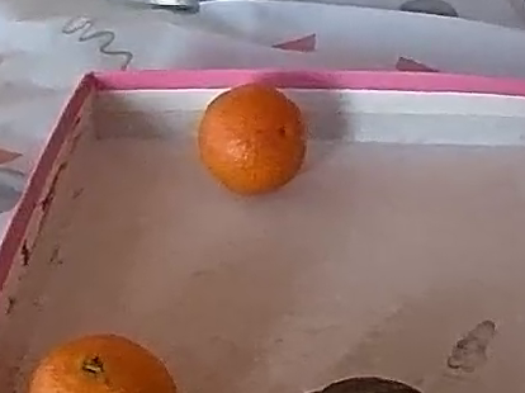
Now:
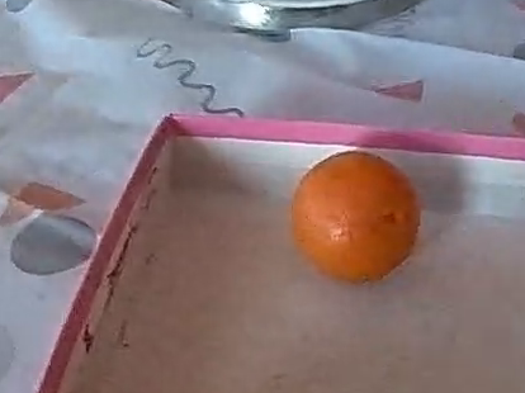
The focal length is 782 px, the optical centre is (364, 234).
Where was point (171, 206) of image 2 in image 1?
[96, 149]
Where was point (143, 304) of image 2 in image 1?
[74, 230]
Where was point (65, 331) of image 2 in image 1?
[7, 242]
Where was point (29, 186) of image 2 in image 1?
out of view
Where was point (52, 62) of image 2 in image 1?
out of view
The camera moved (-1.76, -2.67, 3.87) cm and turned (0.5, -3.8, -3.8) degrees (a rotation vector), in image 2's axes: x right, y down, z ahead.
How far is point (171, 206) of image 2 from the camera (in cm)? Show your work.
In image 1: (96, 149)
Lens distortion: too large to triangulate
Depth by eye ≈ 25.7 cm
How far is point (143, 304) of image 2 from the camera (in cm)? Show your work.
In image 1: (74, 230)
Lens distortion: too large to triangulate
Depth by eye ≈ 22.9 cm
